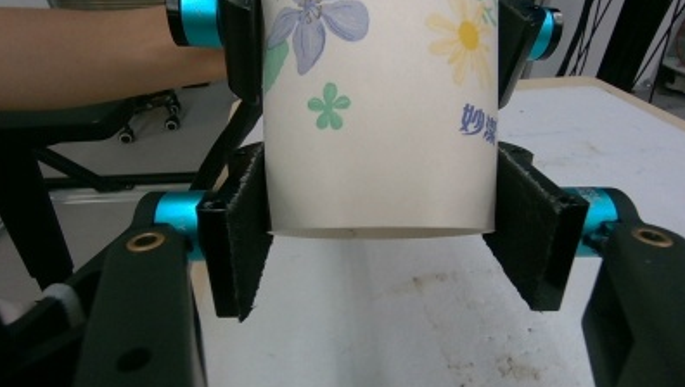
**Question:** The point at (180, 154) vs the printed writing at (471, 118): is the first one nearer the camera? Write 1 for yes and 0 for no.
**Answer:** 0

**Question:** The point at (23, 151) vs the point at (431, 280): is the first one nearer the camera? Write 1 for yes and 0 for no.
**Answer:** 0

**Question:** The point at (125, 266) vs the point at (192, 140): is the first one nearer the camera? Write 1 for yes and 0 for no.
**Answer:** 1

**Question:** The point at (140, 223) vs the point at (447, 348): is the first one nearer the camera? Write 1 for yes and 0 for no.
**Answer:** 1

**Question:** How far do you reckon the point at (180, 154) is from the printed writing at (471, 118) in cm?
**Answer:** 174

